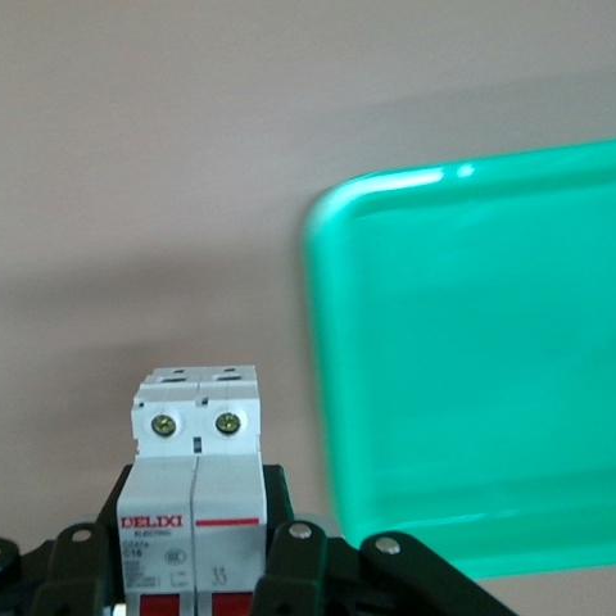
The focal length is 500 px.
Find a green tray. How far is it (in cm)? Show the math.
Pixel: (476, 285)
Edge pixels: (471, 161), (507, 573)
Apparent span = √((507 − 471)² + (573 − 161)²) = 414 px
True span ≈ 26.2 cm
Distance from the camera = focal length × true span / apparent span = 500 × 26.2 / 414 = 31.6 cm
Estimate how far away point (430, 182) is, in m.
0.283
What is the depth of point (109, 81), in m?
0.296
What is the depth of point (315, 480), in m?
0.339
